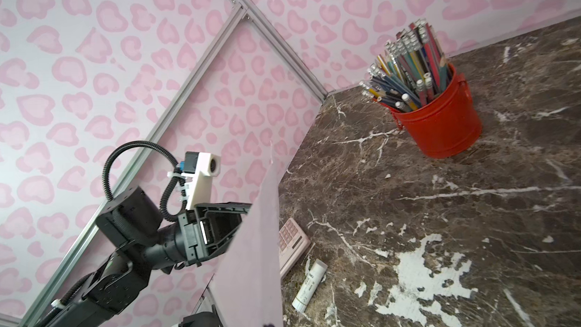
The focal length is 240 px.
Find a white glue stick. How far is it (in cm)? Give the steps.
Location: (317, 270)
Opposite edges: (296, 309), (322, 262)
Size in the image = sqrt((322 - 296)**2 + (309 - 262)**2) = 54 px
Physical size ~ 9.7 cm
Depth = focal length * physical size / size in the image = 240 * 9.7 / 54 = 43.1 cm
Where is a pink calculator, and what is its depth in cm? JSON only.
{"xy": [294, 241], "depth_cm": 54.8}
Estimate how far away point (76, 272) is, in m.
0.64
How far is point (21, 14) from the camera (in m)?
0.55
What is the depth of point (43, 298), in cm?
60.0
